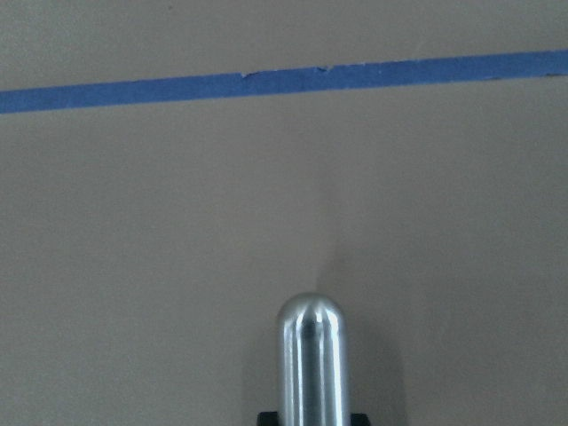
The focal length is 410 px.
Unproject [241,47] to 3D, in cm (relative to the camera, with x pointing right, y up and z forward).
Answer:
(-1.7, 6.8, 16.8)

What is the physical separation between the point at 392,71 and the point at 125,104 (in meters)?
0.110

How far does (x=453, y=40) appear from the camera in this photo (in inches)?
6.31

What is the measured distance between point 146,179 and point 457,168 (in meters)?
0.125

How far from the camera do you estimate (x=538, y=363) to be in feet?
0.520

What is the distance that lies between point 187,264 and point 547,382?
0.148 metres

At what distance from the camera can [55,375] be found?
0.578 ft

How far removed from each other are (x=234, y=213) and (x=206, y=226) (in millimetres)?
13

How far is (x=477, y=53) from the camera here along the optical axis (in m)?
0.160

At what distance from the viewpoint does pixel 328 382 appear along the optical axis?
14.9 cm

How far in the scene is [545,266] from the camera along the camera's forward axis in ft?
0.518

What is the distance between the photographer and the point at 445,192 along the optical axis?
161mm

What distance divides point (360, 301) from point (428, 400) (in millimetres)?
47

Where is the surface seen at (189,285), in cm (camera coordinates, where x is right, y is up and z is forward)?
(-3.9, -2.9, 17.1)

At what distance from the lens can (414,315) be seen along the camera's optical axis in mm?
162

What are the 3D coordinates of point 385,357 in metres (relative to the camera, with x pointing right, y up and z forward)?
(0.040, -0.056, 0.163)

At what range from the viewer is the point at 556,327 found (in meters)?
0.158

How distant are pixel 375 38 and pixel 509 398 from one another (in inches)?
5.90
